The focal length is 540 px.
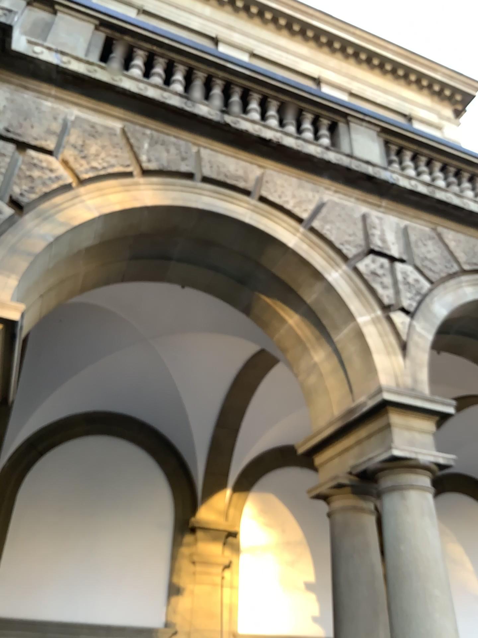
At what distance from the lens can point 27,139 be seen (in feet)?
12.3

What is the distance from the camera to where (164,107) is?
4.36 meters

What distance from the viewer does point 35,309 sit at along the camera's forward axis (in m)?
3.56

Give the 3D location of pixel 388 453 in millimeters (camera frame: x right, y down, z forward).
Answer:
(1016, 952, 3623)

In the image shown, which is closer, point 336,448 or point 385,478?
point 385,478

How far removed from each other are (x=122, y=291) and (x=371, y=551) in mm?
2935

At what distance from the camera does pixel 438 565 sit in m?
3.15

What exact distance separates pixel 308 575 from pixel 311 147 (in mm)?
3513

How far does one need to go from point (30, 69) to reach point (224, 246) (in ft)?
6.56

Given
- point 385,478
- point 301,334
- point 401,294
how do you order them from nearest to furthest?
point 385,478 < point 401,294 < point 301,334

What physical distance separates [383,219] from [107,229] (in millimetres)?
2452

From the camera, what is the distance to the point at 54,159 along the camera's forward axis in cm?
375

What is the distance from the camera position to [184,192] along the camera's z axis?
163 inches

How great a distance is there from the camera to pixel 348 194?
4.89 meters

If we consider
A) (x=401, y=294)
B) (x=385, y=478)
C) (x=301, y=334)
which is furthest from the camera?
(x=301, y=334)

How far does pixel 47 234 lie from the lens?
3477 mm

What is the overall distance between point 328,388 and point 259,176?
1.87 metres

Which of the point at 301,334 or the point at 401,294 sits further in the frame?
the point at 301,334

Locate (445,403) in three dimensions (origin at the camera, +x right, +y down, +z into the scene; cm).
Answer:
(149, 65, 385)

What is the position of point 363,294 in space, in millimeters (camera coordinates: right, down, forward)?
(1002, -147, 4281)

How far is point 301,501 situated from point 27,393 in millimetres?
2387

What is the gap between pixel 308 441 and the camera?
181 inches

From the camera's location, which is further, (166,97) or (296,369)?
(296,369)
